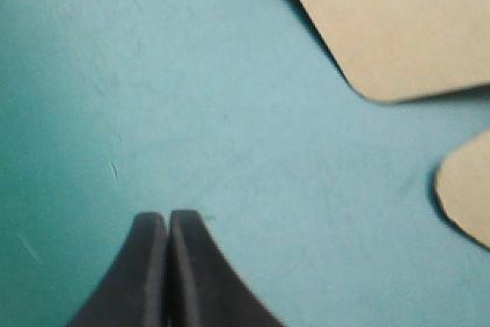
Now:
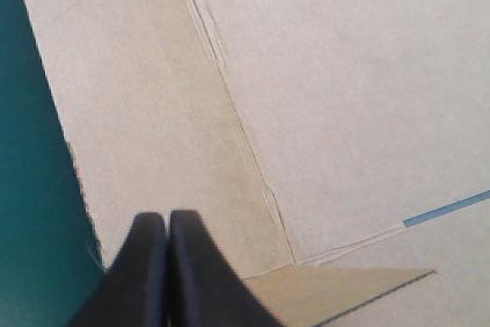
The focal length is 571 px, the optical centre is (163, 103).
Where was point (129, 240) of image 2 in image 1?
on the gripper
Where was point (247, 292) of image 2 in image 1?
on the gripper
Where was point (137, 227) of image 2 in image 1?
on the gripper
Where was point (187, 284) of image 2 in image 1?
on the gripper
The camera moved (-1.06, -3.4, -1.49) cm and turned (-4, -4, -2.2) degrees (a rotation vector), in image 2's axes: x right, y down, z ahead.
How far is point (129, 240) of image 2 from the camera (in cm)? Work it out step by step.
In image 1: it moves with the camera, so can't triangulate
Estimated depth ≈ 10.2 cm
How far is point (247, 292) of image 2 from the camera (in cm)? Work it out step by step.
In image 1: it moves with the camera, so can't triangulate
Estimated depth ≈ 8.5 cm
